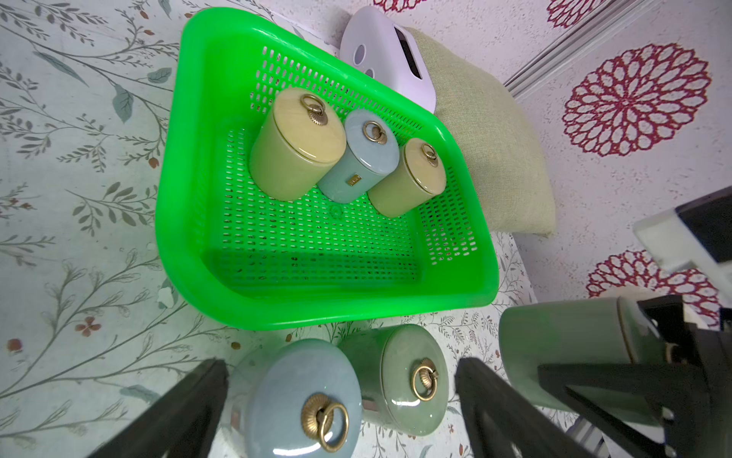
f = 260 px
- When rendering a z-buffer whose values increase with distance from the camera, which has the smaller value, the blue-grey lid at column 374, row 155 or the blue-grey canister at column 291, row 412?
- The blue-grey canister
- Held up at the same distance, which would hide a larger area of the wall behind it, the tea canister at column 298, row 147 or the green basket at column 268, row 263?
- The green basket
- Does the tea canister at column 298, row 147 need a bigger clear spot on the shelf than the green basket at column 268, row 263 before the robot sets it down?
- No
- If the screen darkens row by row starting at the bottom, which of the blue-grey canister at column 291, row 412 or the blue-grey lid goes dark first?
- The blue-grey canister
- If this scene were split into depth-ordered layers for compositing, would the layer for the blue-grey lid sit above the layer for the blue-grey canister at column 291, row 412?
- No
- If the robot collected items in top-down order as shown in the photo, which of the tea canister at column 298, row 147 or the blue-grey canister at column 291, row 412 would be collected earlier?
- The tea canister
